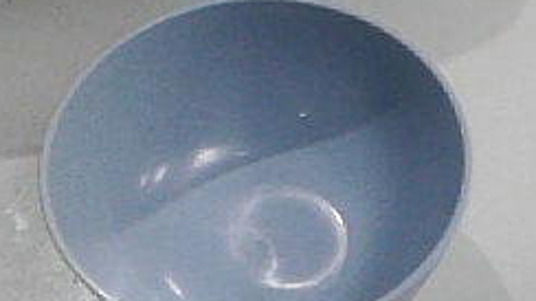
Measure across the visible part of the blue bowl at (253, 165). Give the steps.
Physical size ≈ 13.2 cm
Opposite edges: (40, 172), (466, 172)
Size in pixels = 466 - 40 = 426 px
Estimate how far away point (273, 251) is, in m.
0.383
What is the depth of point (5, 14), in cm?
44.4
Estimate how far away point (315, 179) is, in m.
0.395
